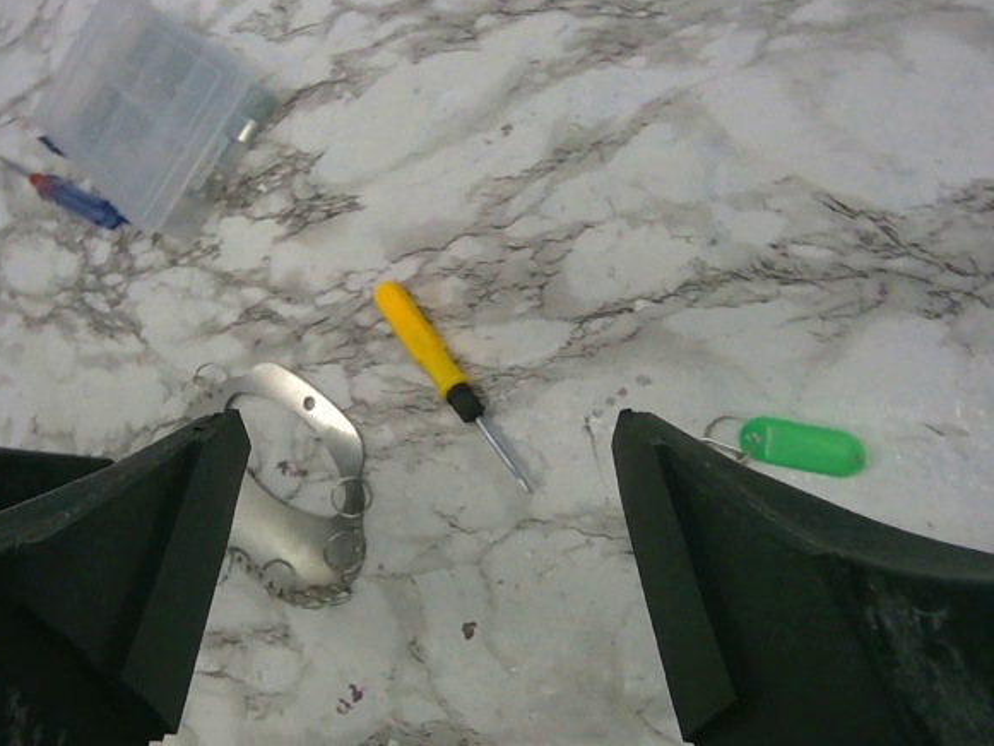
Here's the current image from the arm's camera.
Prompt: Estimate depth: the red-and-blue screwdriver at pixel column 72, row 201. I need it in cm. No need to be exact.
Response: 55 centimetres

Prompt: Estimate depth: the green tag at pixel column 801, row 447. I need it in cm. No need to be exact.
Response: 28 centimetres

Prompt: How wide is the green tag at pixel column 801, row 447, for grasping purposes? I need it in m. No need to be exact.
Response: 0.02 metres

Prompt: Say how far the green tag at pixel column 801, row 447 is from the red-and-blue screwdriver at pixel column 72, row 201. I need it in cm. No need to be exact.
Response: 55 centimetres

